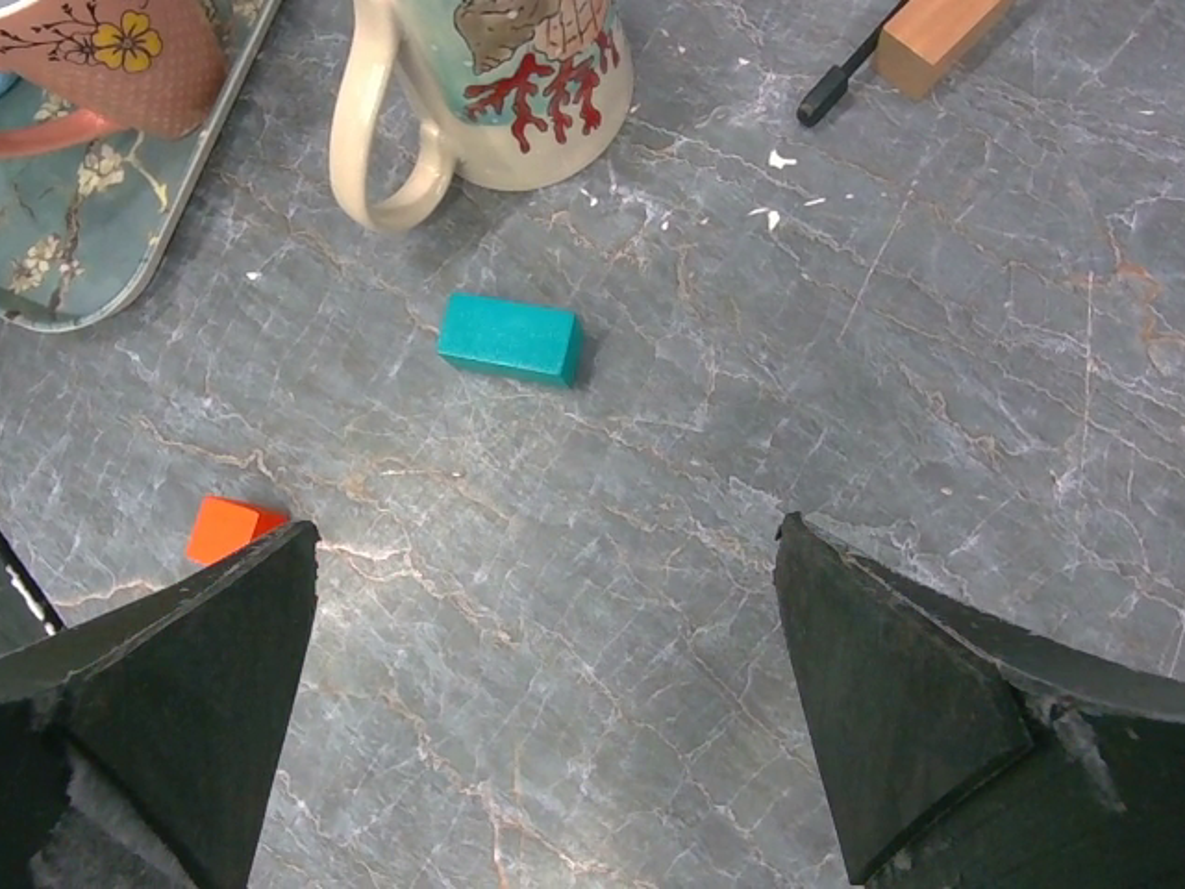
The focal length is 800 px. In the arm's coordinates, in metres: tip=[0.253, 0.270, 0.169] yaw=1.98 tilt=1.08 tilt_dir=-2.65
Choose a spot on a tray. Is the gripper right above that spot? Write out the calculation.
Tray: pixel (30, 236)
Spot straight below the gripper: (615, 566)
Error right in the image ≈ -0.268 m
Error up in the image ≈ 0.153 m
Image right, in the arm's axes = (cos(yaw), sin(yaw)) = (cos(1.98), sin(1.98)) = (-0.398, 0.917)
Image up, in the arm's axes = (-sin(yaw), cos(yaw)) = (-0.917, -0.398)
Move = error right × image right + error up × image up = -0.268 × (-0.398, 0.917) + 0.153 × (-0.917, -0.398) = (-0.034, -0.307) m
Target = tip + move = (0.253, 0.270) + (-0.034, -0.307) = (0.219, -0.037) m
Distance to move = √((-0.034)² + (-0.307)²) = 0.309 m
Lined up (within 0.02 m)? 0.309 ≥ 0.02, so no
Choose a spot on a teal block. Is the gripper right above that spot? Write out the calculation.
Teal block: pixel (506, 338)
Spot straight below the gripper: (615, 566)
Error right in the image ≈ -0.038 m
Error up in the image ≈ 0.084 m
Image right, in the arm's axes = (cos(yaw), sin(yaw)) = (cos(1.98), sin(1.98)) = (-0.398, 0.917)
Image up, in the arm's axes = (-sin(yaw), cos(yaw)) = (-0.917, -0.398)
Move = error right × image right + error up × image up = -0.038 × (-0.398, 0.917) + 0.084 × (-0.917, -0.398) = (-0.062, -0.068) m
Target = tip + move = (0.253, 0.270) + (-0.062, -0.068) = (0.191, 0.202) m
Distance to move = √((-0.062)² + (-0.068)²) = 0.092 m
Lined up (within 0.02 m)? 0.092 ≥ 0.02, so no
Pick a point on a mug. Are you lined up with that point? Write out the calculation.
Mug: pixel (515, 65)
Spot straight below the gripper: (615, 566)
Error right in the image ≈ -0.023 m
Error up in the image ≈ 0.160 m
Image right, in the arm's axes = (cos(yaw), sin(yaw)) = (cos(1.98), sin(1.98)) = (-0.398, 0.917)
Image up, in the arm's axes = (-sin(yaw), cos(yaw)) = (-0.917, -0.398)
Move = error right × image right + error up × image up = -0.023 × (-0.398, 0.917) + 0.160 × (-0.917, -0.398) = (-0.138, -0.085) m
Target = tip + move = (0.253, 0.270) + (-0.138, -0.085) = (0.115, 0.185) m
Distance to move = √((-0.138)² + (-0.085)²) = 0.162 m
Lined up (within 0.02 m)? 0.162 ≥ 0.02, so no
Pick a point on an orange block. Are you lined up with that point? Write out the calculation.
Orange block: pixel (232, 523)
Spot straight below the gripper: (615, 566)
Error right in the image ≈ -0.145 m
Error up in the image ≈ 0.017 m
Image right, in the arm's axes = (cos(yaw), sin(yaw)) = (cos(1.98), sin(1.98)) = (-0.398, 0.917)
Image up, in the arm's axes = (-sin(yaw), cos(yaw)) = (-0.917, -0.398)
Move = error right × image right + error up × image up = -0.145 × (-0.398, 0.917) + 0.017 × (-0.917, -0.398) = (0.042, -0.140) m
Target = tip + move = (0.253, 0.270) + (0.042, -0.140) = (0.295, 0.130) m
Distance to move = √(0.042² + (-0.140)²) = 0.146 m
Lined up (within 0.02 m)? 0.146 ≥ 0.02, so no
